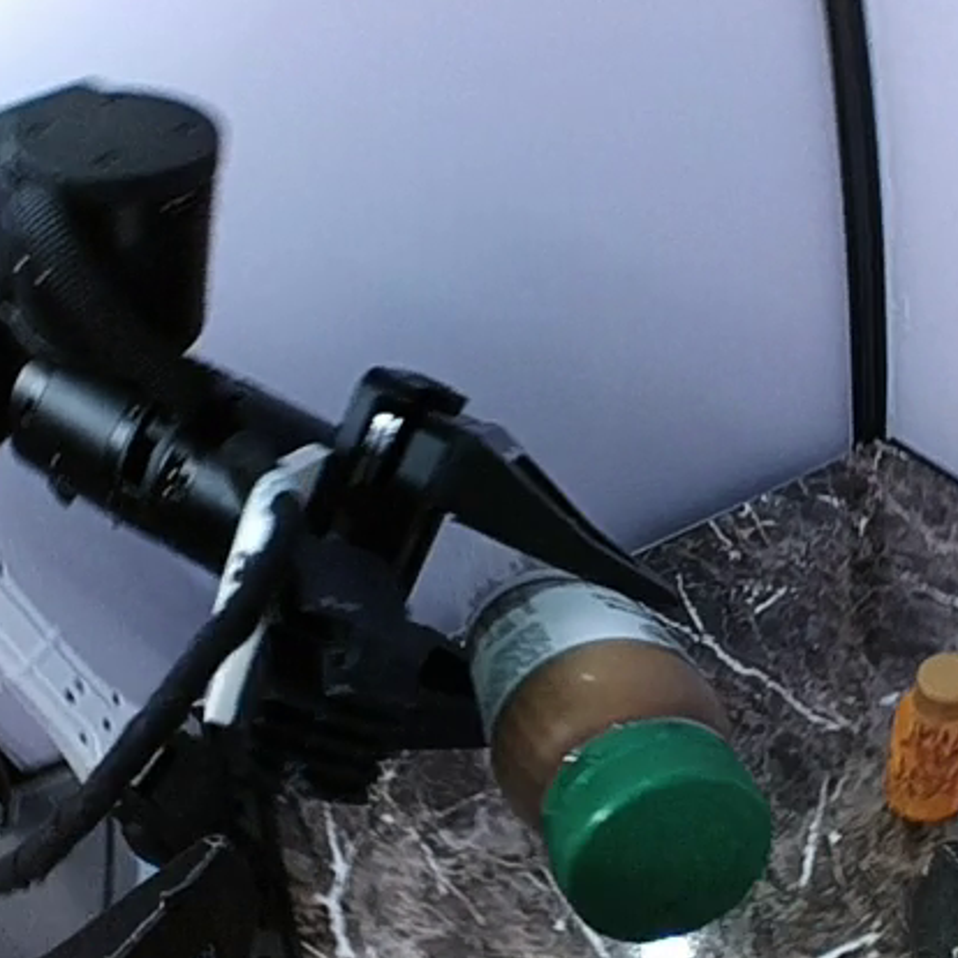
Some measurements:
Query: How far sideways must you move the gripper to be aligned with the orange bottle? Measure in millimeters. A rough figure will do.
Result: I'd say 209 mm right.
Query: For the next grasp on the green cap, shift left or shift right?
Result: Right!
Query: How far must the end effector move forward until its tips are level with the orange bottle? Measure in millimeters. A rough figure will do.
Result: Estimated 258 mm.
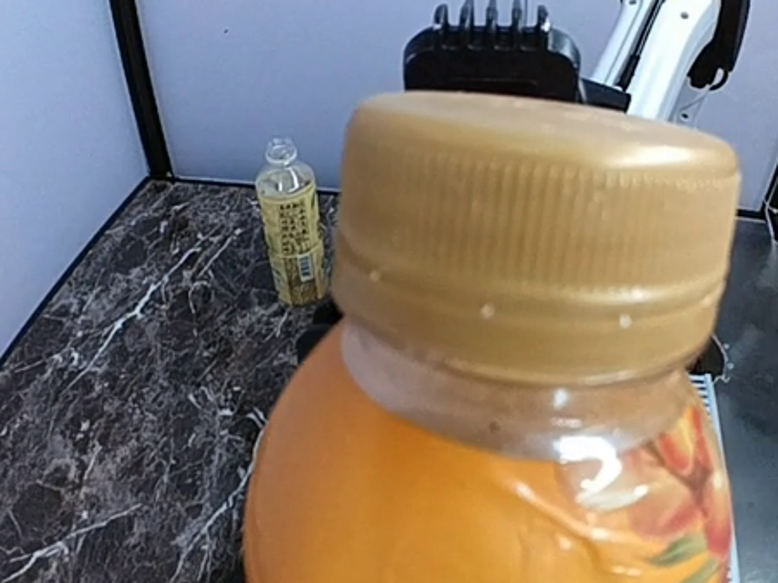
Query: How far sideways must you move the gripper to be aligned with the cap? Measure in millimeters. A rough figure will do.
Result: I'd say 6 mm right.
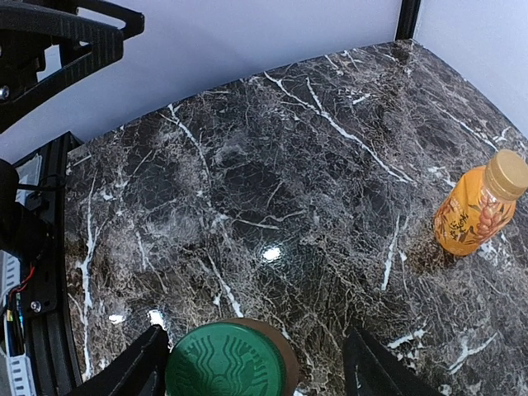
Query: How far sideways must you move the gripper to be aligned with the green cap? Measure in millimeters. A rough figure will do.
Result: I'd say 11 mm left.
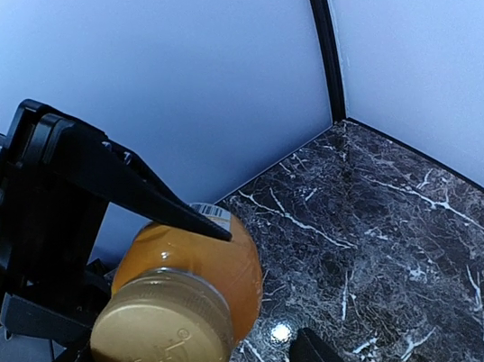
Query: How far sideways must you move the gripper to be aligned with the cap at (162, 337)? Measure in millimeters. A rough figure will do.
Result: I'd say 10 mm left.
